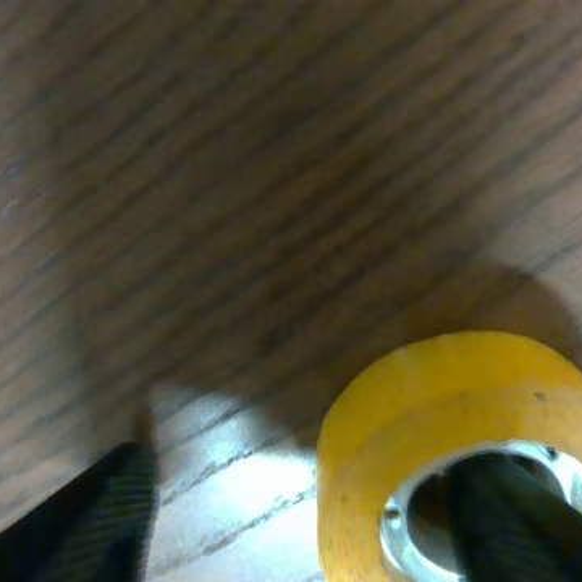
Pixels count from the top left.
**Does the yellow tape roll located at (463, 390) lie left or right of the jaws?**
right

